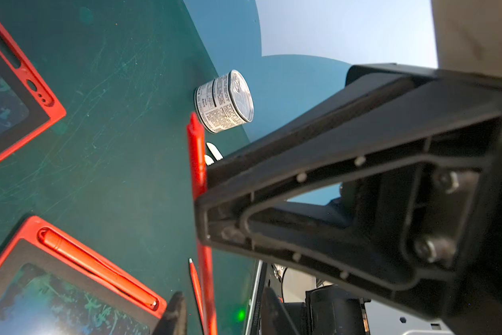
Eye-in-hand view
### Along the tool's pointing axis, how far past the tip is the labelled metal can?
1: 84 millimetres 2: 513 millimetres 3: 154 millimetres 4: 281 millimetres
4: 281 millimetres

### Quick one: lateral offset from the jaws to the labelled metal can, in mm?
left: 3 millimetres

